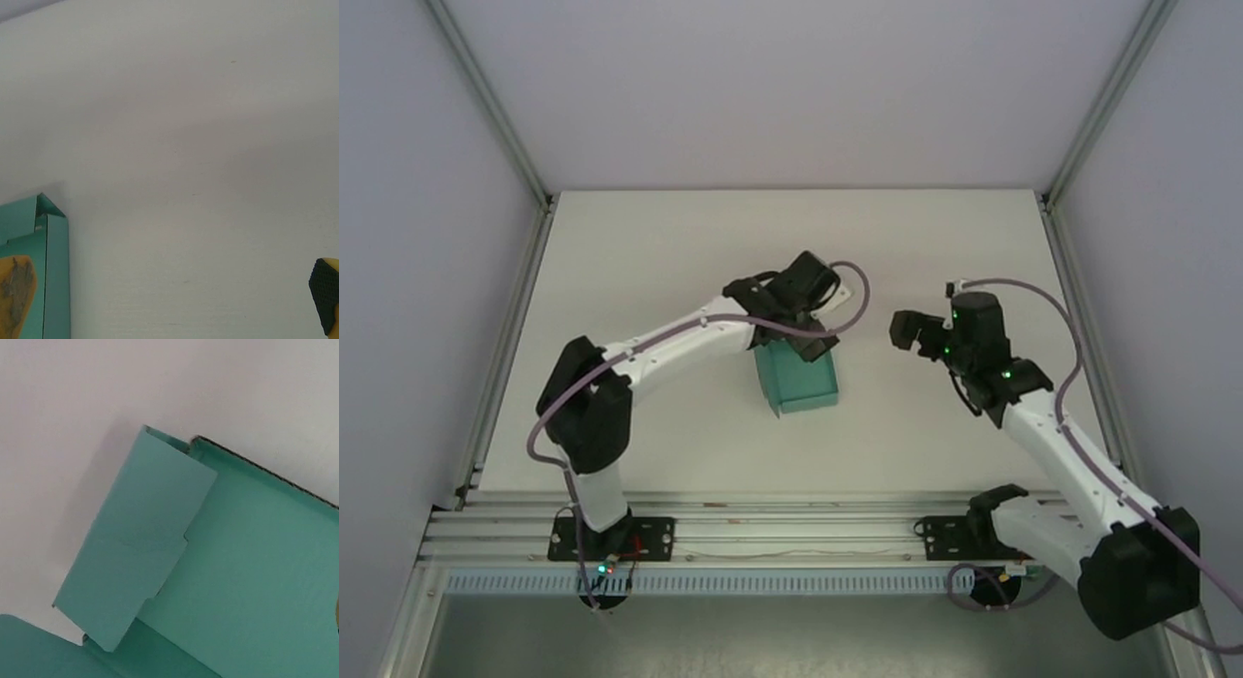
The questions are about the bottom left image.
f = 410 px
[INFO] forward distance from the fingertips along the gripper's pointing direction to the box at column 275, row 563: 8.9cm.
[INFO] the box at column 275, row 563 left-right offset from the fingertips: Right by 7.1cm.
